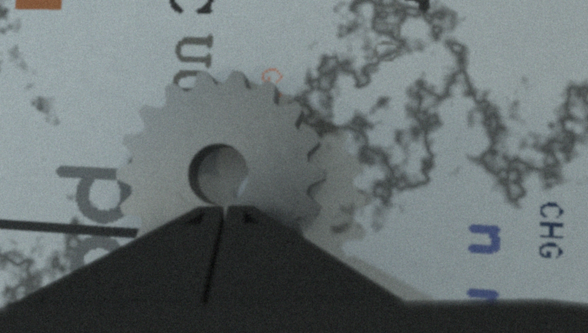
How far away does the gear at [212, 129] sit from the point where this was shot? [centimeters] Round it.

Around 12 cm

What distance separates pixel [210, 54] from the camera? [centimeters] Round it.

Around 13 cm

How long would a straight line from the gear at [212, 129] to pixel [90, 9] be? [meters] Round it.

Around 0.05 m

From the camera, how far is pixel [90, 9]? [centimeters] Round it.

Around 14 cm

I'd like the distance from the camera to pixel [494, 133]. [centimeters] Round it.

Around 12 cm

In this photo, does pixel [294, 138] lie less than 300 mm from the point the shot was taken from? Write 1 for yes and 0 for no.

1

